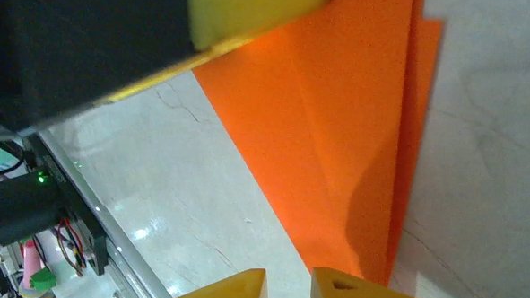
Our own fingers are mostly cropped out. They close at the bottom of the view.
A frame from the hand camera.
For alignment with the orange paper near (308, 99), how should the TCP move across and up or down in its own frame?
It's 0.006 meters to the right and 0.042 meters up in the gripper's frame.
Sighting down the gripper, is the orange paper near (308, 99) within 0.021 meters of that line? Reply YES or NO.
NO
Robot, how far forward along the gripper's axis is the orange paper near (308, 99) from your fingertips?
The orange paper near (308, 99) is 0.032 meters ahead.
